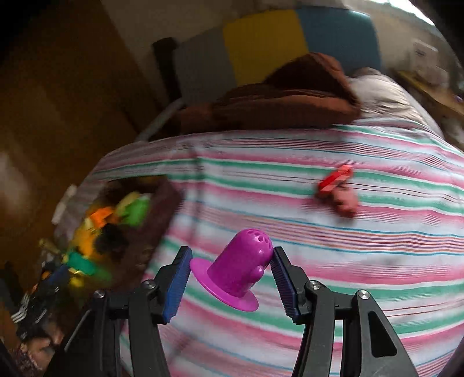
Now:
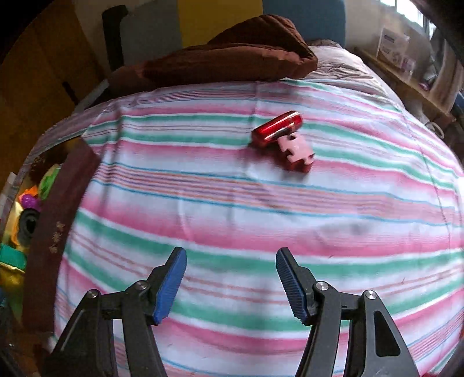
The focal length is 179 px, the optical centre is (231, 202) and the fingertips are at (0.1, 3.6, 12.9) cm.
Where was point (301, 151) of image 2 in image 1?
[350, 201]
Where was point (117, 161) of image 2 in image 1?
[202, 201]
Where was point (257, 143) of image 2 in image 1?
[317, 194]
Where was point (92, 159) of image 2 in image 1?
[174, 194]
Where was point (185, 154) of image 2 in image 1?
[261, 200]
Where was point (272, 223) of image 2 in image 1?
[326, 258]
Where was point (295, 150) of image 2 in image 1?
[346, 200]
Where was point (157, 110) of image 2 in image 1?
[231, 155]
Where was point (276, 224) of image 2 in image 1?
[329, 258]
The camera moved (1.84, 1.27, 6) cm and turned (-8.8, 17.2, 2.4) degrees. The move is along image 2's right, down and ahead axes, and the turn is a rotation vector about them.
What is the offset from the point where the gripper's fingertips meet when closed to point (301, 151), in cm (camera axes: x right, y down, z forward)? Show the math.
Same point in image 1: (350, 201)
Lens distortion: too large to triangulate
Estimated depth ≈ 17.1 cm
Right of the camera ≈ 7.4 cm
Down from the camera ≈ -5.3 cm
Offset = (right, down, depth) − fingertips = (7.4, -5.3, 17.1) − (0.1, 3.6, 12.9) = (7.3, -8.9, 4.2) cm
Would the fingertips close on that exact spot? no
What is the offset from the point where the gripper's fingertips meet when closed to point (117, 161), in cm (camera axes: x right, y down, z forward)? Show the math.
Same point in image 1: (202, 201)
Lens distortion: too large to triangulate
Estimated depth ≈ 19.4 cm
Right of the camera ≈ -14.7 cm
Down from the camera ≈ -5.3 cm
Offset = (right, down, depth) − fingertips = (-14.7, -5.3, 19.4) − (0.1, 3.6, 12.9) = (-14.8, -8.9, 6.5) cm
Would the fingertips close on that exact spot? no
